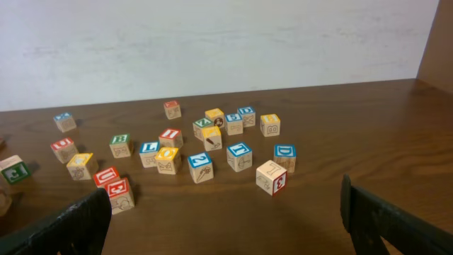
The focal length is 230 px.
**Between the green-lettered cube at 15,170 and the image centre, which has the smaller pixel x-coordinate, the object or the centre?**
The object.

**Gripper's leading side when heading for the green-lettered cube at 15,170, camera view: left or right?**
Left.

